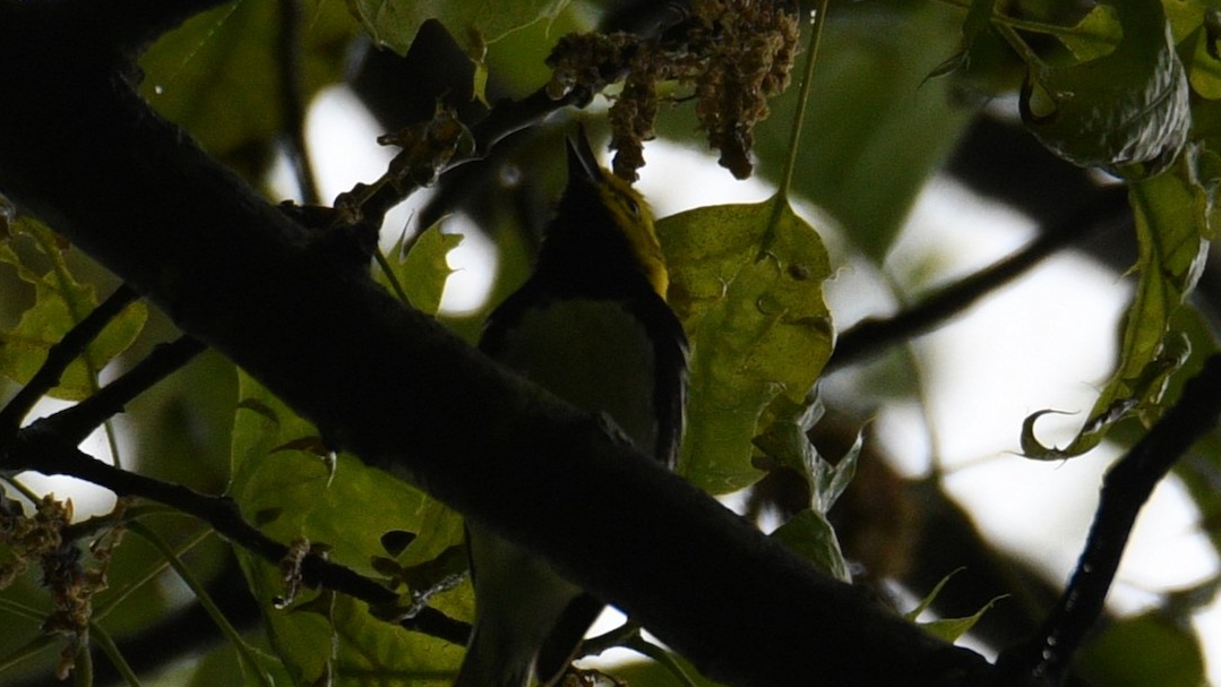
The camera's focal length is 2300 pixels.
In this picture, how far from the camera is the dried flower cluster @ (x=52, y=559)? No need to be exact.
Estimated at 0.34 meters.
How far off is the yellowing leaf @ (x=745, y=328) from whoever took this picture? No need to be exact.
About 0.37 meters from the camera.
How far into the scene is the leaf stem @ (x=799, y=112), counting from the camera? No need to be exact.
It's about 0.36 meters away.
